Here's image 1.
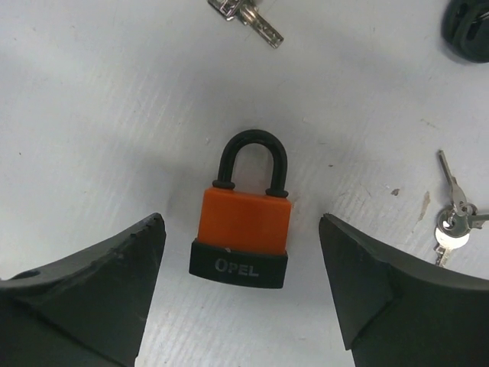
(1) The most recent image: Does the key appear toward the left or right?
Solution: right
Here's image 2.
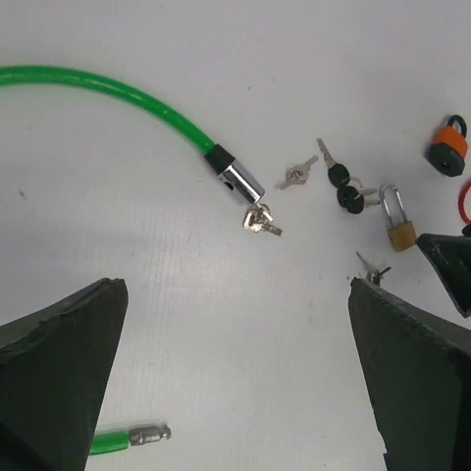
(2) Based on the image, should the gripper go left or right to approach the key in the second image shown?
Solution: right
